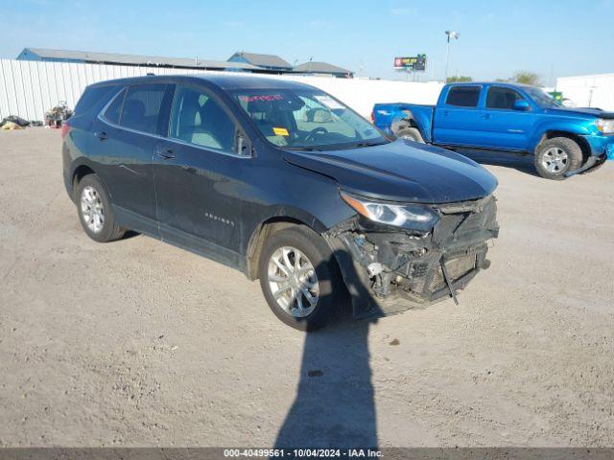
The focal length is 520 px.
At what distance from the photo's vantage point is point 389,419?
3.04 m

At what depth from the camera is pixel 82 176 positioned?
6.03 metres

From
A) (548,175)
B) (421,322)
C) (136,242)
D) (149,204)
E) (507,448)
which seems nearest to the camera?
(507,448)

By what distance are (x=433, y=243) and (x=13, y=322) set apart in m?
3.29

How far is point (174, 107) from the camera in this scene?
4.82 m

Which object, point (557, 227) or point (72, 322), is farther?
point (557, 227)

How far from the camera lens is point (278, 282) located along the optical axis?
4.04 metres

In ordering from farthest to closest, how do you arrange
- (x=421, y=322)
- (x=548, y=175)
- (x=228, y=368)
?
(x=548, y=175) > (x=421, y=322) > (x=228, y=368)

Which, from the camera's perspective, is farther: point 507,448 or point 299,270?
point 299,270

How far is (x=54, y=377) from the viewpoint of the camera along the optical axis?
3389 millimetres

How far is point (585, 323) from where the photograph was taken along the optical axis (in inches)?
169

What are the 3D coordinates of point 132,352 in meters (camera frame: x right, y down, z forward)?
(-1.24, 0.87, 3.71)

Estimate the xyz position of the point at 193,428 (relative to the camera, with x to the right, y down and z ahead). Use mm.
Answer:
(-638, 1118, 2926)

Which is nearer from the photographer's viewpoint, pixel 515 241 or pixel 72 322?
pixel 72 322

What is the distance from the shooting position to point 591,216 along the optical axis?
25.5 ft

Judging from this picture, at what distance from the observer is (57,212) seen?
7395 millimetres

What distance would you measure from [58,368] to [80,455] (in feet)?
3.12

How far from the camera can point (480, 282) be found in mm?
5137

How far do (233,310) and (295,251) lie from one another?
0.91 meters

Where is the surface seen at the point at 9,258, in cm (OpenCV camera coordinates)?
(-315, 30, 550)

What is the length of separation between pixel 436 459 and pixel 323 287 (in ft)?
4.50

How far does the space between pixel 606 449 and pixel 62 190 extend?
8.53 metres

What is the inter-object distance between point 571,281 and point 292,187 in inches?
125
